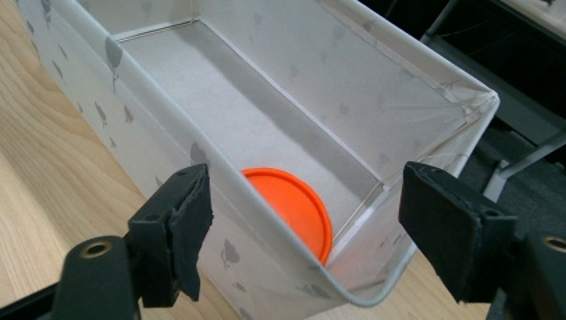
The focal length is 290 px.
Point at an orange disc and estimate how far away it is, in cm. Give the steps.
Pixel: (294, 206)
Opposite edges: (265, 168), (331, 243)
Apparent size = sqrt((331 - 265)^2 + (243 - 168)^2) = 100 px
Physical size ≈ 12.7 cm
Depth = focal length * physical size / apparent size = 290 * 12.7 / 100 = 36.8 cm
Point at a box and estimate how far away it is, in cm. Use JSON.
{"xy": [280, 86], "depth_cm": 49.1}
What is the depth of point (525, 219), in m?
1.56
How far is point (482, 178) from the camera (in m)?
1.66
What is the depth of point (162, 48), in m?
0.48
